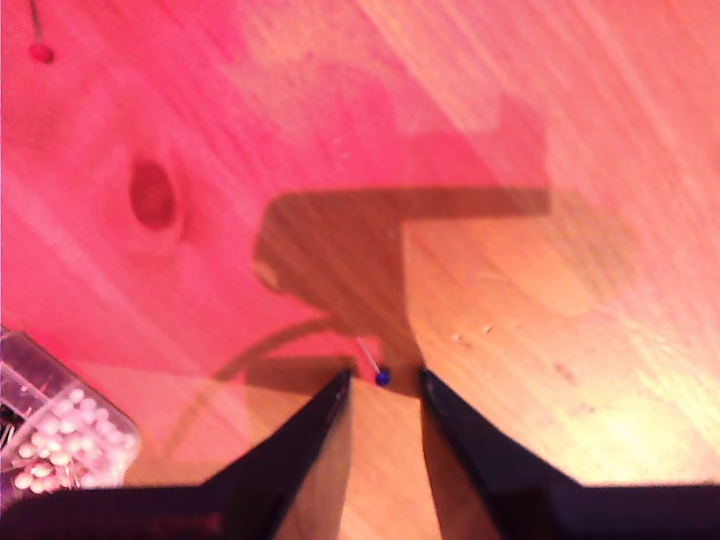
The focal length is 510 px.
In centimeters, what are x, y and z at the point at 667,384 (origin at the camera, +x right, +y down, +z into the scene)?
(7.8, 2.8, 13.3)

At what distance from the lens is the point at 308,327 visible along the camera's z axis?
130 millimetres

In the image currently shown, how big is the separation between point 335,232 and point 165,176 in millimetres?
42

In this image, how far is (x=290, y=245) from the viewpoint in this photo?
12.4 cm

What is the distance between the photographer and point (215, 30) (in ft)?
0.370

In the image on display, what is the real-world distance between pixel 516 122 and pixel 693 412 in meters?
0.090

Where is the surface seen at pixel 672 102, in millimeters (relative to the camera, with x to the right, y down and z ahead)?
(69, -39, 115)

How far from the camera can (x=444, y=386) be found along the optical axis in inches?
4.73

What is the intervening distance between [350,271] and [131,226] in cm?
5.4

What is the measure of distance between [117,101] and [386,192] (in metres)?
0.065

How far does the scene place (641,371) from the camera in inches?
5.19

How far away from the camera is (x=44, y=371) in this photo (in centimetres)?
12.7

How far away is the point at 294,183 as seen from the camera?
121mm

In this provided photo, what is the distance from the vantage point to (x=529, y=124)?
117mm

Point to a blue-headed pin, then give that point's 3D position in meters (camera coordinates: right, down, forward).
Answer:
(381, 377), at (0.004, 0.026, 0.132)
